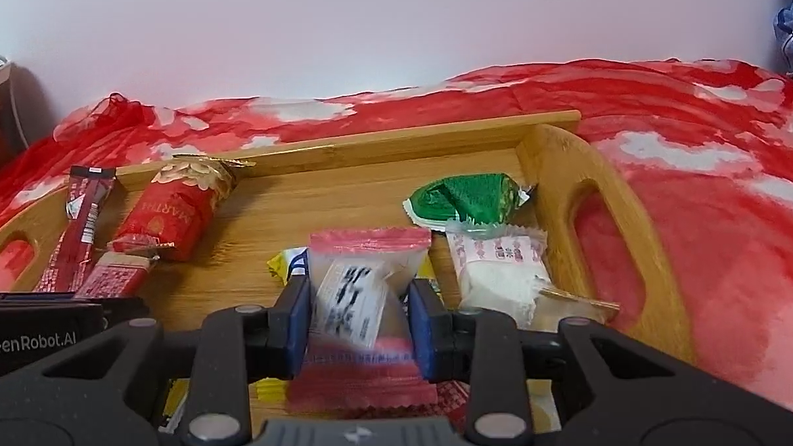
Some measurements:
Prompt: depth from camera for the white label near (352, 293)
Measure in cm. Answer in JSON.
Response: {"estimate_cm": 13.6}

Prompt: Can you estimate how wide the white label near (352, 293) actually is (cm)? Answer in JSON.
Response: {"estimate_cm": 1.9}

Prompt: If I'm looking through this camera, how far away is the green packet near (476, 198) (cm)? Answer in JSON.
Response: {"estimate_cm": 21.5}

